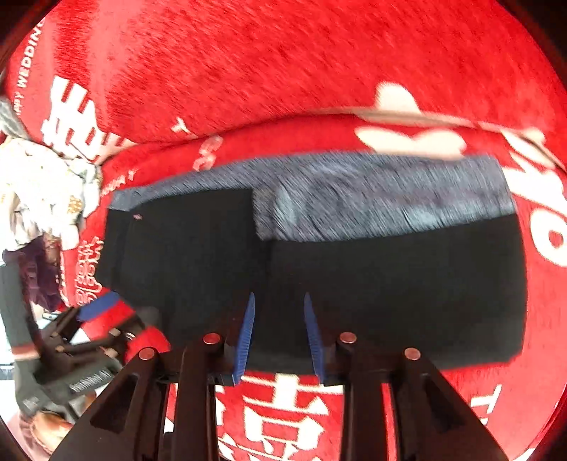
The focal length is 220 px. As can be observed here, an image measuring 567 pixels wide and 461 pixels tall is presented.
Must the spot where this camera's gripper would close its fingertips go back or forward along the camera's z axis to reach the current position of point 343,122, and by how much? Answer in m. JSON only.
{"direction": "forward", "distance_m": 0.092}

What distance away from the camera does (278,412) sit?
6.85 inches

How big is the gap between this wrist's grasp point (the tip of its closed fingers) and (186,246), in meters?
0.16

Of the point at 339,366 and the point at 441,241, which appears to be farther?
the point at 441,241

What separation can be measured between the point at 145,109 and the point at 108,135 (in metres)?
0.17

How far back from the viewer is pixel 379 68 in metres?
0.14

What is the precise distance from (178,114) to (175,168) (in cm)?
10.1

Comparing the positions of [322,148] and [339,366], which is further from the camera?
[322,148]

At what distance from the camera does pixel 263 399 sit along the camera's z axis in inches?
7.15

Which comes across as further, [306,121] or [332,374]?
[306,121]

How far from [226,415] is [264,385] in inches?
3.05

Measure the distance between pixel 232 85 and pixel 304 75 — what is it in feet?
0.27

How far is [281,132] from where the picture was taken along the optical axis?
0.25 m

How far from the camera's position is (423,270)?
0.16 metres

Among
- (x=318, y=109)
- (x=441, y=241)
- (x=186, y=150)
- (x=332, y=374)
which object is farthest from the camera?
(x=186, y=150)

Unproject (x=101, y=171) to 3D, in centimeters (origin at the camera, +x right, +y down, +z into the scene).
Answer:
(-50.6, -19.7, 43.0)

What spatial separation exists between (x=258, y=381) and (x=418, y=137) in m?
0.31

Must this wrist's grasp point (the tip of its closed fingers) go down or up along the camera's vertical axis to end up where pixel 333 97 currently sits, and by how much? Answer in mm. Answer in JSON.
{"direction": "up", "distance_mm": 195}

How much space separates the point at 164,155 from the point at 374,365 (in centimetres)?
43.3

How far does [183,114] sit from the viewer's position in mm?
246

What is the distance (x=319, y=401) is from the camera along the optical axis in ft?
0.54

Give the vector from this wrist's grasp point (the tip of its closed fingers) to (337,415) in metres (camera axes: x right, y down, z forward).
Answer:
(0.055, 0.133, 0.024)

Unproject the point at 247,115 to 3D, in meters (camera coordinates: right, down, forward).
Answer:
(-0.043, -0.163, 0.244)

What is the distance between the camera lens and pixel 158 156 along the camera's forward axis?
1.154 feet

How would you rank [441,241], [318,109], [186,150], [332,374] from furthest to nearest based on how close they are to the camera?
[186,150] → [318,109] → [441,241] → [332,374]

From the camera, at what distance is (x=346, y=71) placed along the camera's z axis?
0.16 meters

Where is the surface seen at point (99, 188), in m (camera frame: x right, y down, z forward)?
(-0.493, -0.144, 0.421)
